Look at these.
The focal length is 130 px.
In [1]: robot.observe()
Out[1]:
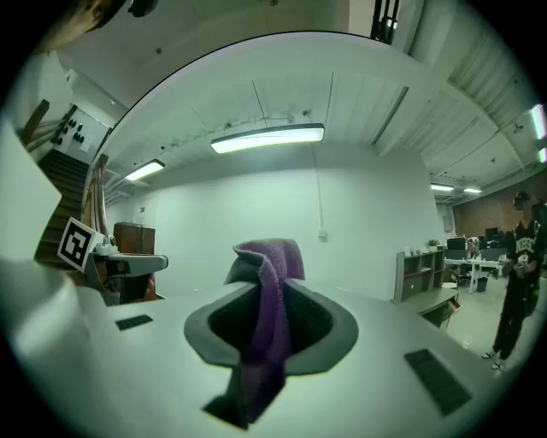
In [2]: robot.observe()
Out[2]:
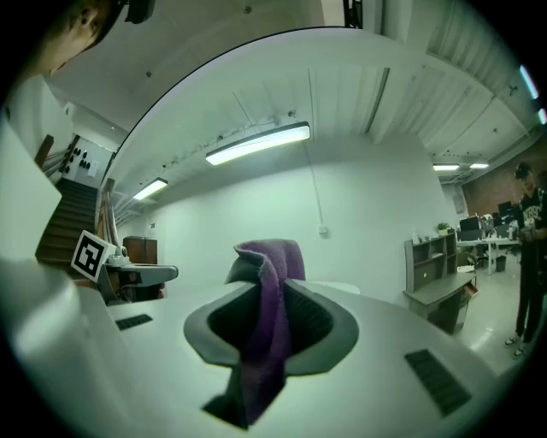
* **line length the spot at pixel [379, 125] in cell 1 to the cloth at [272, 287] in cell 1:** 2.05 metres
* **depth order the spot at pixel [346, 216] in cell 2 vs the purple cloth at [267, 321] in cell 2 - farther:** the spot at pixel [346, 216] in cell 2
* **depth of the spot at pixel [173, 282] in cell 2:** 1.98 metres
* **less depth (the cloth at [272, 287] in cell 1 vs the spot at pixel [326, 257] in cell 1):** the cloth at [272, 287] in cell 1
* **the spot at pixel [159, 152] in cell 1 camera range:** 1.55 metres
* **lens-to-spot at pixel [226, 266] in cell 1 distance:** 1.58 metres
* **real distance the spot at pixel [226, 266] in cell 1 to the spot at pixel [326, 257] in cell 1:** 1.26 metres
